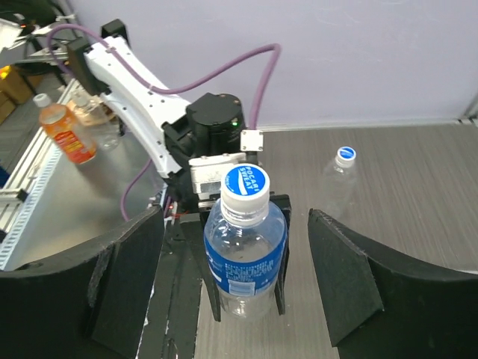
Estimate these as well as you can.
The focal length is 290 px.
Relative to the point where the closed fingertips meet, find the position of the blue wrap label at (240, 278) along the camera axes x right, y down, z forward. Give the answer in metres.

(0.003, 0.056, 0.067)

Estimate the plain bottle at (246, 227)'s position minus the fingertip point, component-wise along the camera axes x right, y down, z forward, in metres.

(0.007, 0.013, 0.041)

